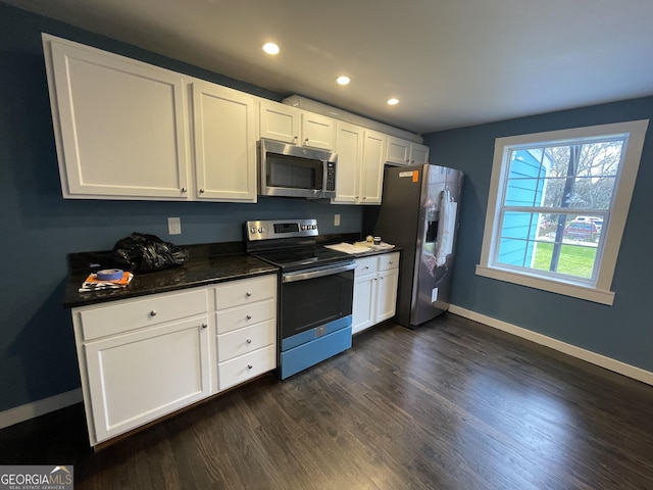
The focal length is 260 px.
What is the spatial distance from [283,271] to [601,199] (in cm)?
310

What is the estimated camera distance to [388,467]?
146cm

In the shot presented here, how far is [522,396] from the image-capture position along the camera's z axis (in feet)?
6.75

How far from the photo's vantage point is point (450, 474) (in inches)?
56.5

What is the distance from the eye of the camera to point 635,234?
2.31 metres

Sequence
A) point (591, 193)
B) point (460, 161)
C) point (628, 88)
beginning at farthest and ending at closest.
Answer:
point (460, 161) → point (591, 193) → point (628, 88)

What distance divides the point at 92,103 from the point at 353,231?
2602mm

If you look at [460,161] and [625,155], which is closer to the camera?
[625,155]

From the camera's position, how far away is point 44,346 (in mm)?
1679

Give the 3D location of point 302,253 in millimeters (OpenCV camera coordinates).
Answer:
(-223, 81, 2441)

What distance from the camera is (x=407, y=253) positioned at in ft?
9.77

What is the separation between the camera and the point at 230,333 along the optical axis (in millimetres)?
1803

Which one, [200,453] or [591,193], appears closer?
[200,453]

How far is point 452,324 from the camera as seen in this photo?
10.7 feet

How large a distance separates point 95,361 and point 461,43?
2716mm

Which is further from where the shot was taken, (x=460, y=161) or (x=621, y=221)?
(x=460, y=161)

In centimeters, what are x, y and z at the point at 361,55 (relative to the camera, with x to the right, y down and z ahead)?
(24, -128, 177)

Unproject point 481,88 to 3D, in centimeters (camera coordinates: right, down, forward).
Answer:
(130, -132, 221)

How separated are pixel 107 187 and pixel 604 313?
4146mm

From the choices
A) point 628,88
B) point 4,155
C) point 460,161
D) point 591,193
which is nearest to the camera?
point 4,155

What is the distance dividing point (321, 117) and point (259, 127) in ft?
2.16

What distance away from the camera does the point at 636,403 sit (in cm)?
203

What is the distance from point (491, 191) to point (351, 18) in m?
2.59
